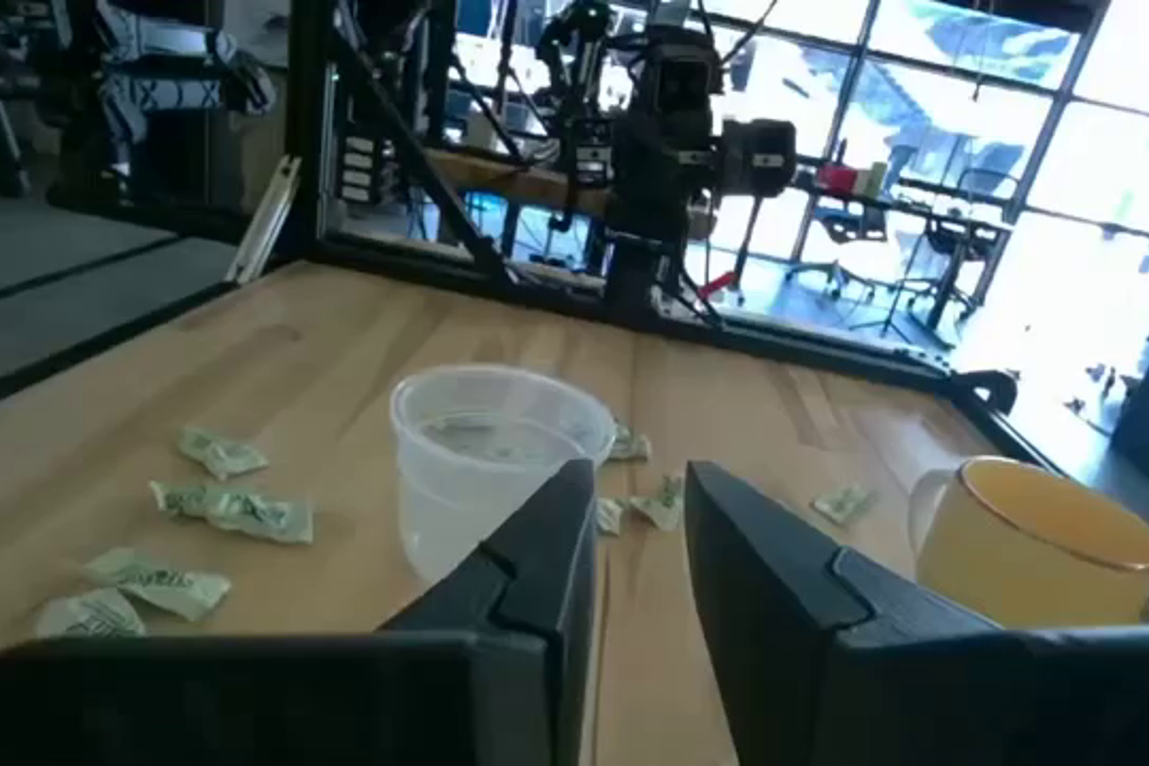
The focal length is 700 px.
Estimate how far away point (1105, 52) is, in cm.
401.7
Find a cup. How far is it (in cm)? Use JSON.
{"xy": [1035, 552], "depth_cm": 28.1}
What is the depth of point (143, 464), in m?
0.372
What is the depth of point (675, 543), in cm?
40.5
